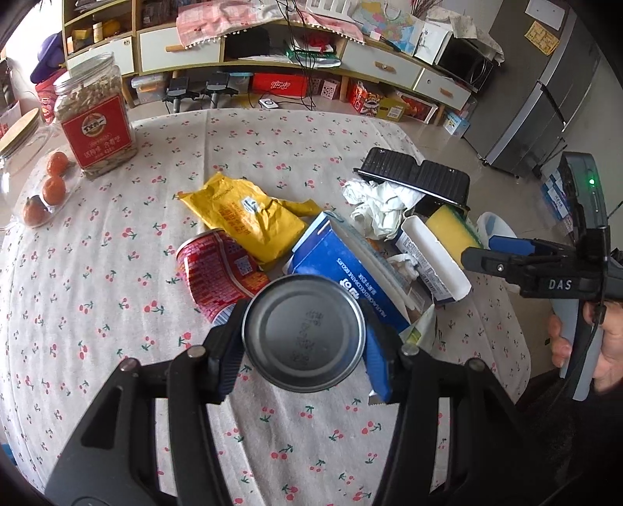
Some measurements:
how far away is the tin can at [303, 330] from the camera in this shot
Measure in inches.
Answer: The camera is 3.7in from the tin can at [303, 330].
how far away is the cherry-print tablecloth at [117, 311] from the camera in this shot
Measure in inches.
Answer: The camera is 6.3in from the cherry-print tablecloth at [117, 311].
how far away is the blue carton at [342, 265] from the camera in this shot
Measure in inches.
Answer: The camera is 6.6in from the blue carton at [342, 265].
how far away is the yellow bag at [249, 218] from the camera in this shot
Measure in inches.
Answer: The camera is 8.8in from the yellow bag at [249, 218].
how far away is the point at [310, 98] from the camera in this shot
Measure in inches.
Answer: The camera is 42.6in from the point at [310, 98].
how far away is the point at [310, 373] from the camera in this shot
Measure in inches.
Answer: The camera is 3.4in from the point at [310, 373].
